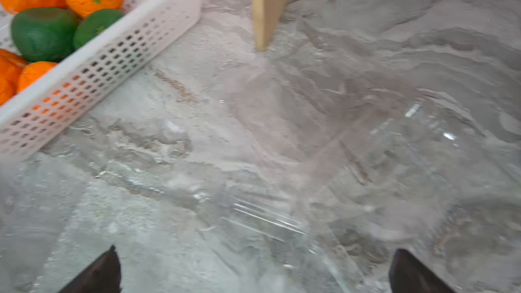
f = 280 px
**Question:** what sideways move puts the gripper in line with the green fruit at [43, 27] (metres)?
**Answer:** It comes to 0.23 metres left.

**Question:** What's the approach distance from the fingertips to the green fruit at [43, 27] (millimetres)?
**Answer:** About 246 millimetres along the axis.

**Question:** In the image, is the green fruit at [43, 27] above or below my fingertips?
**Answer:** The green fruit at [43, 27] appears above the fingertips in the image.

